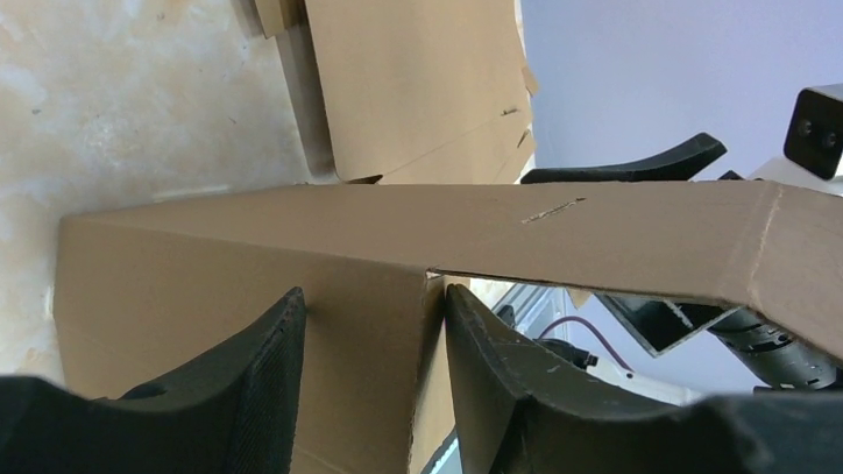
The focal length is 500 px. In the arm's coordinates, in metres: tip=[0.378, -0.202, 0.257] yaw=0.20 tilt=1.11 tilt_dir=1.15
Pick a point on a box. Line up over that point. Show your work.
Box: pixel (176, 268)
Going straight down, the gripper lands at: (378, 295)
Gap right in the image ≈ -0.012 m
Gap up in the image ≈ 0.000 m
Image right, in the arm's axes = (cos(yaw), sin(yaw)) = (cos(0.20), sin(0.20)) = (0.980, 0.199)
Image up, in the arm's axes = (-sin(yaw), cos(yaw)) = (-0.199, 0.980)
Move = gap right × image right + gap up × image up = -0.012 × (0.980, 0.199) + 0.000 × (-0.199, 0.980) = (-0.012, -0.002) m
New position = tip + move = (0.378, -0.202) + (-0.012, -0.002) = (0.366, -0.204) m
Length of the move = √((-0.012)² + (-0.002)²) = 0.012 m
Already lined up (within 0.02 m)? 0.012 < 0.02, so yes
